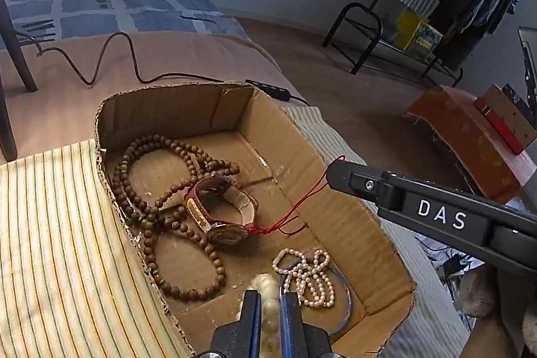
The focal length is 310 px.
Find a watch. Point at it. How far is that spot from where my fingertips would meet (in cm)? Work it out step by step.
Where the fingertips would meet: at (267, 302), depth: about 13.1 cm
Watch: at (221, 233), depth: about 23.1 cm
Forward = object depth - fingertip depth = 23.1 - 13.1 = 10.0 cm
Right of the fingertips: about -3.5 cm
Down from the fingertips: about -2.6 cm
Distance = sqrt(forward^2 + right^2 + down^2) = sqrt(10.0^2 + (-3.5)^2 + (-2.6)^2) = 10.9 cm
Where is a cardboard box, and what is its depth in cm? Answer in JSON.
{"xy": [235, 123], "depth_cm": 32.5}
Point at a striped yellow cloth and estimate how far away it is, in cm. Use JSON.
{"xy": [11, 276], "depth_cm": 16.2}
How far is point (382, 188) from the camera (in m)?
0.126
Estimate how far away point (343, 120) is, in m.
1.198
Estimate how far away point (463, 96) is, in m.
1.391
